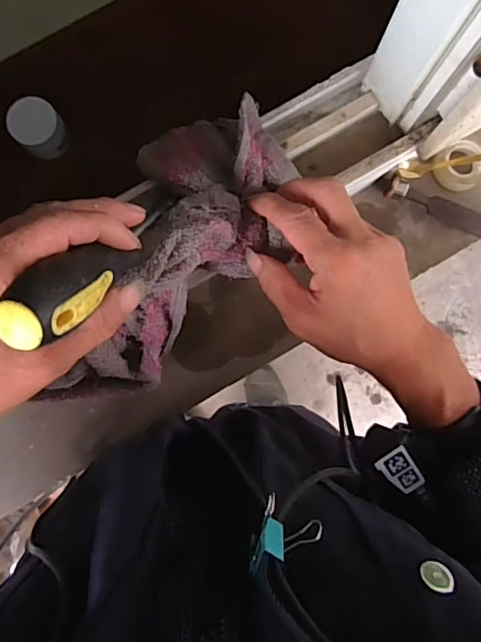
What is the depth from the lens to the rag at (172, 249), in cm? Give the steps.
Edge pixels: (35, 398), (294, 165)
Physical size across the view ≈ 23.8 cm
Size in pixels = sqrt((294 - 35)^2 + (398 - 165)^2) = 348 px
Focal length ≈ 530 px
Depth = focal length * physical size / size in pixels = 530 * 23.8 / 348 = 36.2 cm
